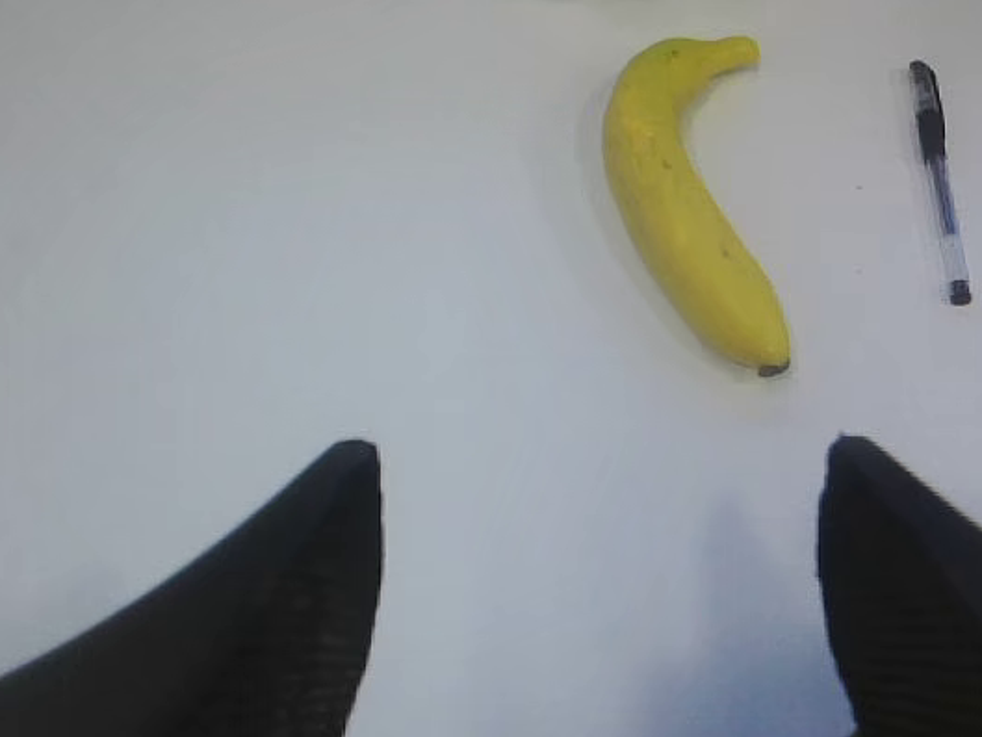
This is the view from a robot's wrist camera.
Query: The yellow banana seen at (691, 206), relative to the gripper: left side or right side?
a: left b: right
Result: b
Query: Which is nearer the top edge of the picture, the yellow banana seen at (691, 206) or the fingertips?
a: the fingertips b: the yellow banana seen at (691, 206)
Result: b
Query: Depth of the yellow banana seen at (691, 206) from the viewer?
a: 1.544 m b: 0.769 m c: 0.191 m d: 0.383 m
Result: d
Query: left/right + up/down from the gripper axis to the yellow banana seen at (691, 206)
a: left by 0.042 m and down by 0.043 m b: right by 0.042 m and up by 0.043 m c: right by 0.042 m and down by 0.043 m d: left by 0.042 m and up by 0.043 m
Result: c
